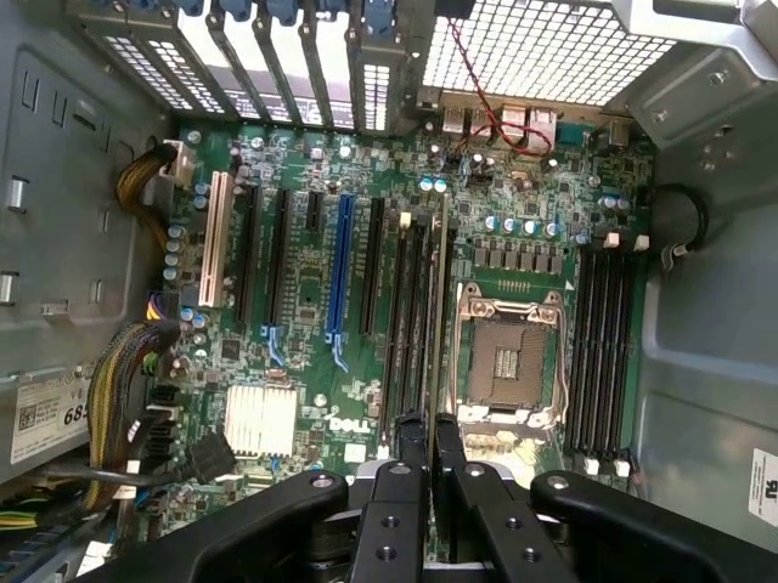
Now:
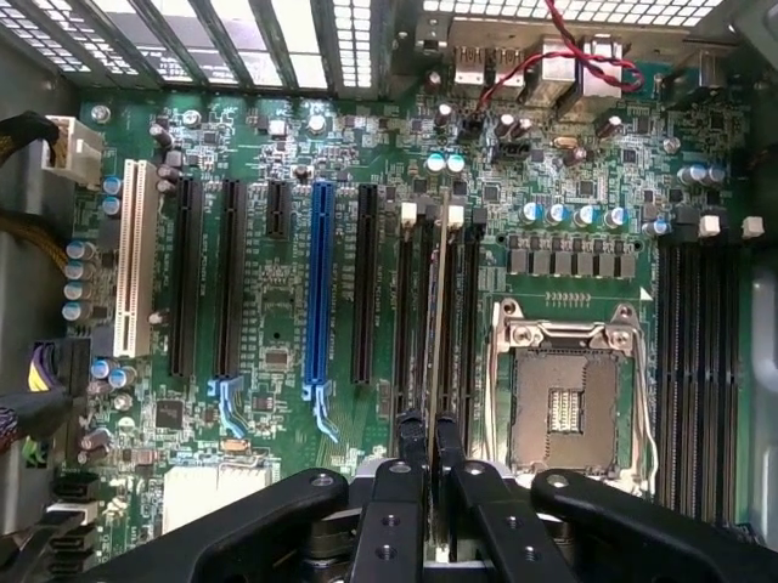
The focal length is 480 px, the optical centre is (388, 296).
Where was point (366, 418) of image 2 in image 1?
[367, 360]
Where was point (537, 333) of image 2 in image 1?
[490, 308]
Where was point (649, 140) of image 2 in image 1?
[579, 176]
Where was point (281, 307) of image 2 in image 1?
[312, 280]
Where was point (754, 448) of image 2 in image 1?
[638, 396]
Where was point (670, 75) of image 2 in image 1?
[595, 132]
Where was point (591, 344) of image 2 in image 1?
[528, 318]
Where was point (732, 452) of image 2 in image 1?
[622, 399]
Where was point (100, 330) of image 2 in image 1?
[186, 288]
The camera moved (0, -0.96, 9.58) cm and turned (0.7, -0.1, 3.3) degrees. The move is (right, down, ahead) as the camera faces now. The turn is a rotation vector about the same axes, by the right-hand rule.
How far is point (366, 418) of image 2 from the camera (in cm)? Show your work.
Match in image 1: (367, 360)
Lens distortion: small
Without the rotation = (367, 360) rotated by (-0.7, 0.1, -3.3) degrees = (372, 367)
Disparity in y = 367 - 418 = -51 px
Pixels from centre = 367 - 296 = 71 px
Depth = (focal length * move down - pixels from centre * move ahead) / disparity = (480 * (-0.96) - 71 * 9.58) / (-51) = (-460.8 - 680.18) / (-51) = -1140.98 / (-51) = 22.4 cm
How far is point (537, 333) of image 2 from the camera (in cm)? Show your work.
Match in image 1: (490, 308)
Lens distortion: small
Without the rotation = (490, 308) rotated by (-0.7, 0.1, -3.3) degrees = (492, 308)
Disparity in x = 492 - 537 = -45 px
Pixels from centre = 492 - 388 = 104 px
Depth = (focal length * move right - pixels from centre * move ahead) / disparity = (480 * 0 - 104 * 9.58) / (-45) = (0 - 996.32) / (-45) = -996.32 / (-45) = 22.1 cm
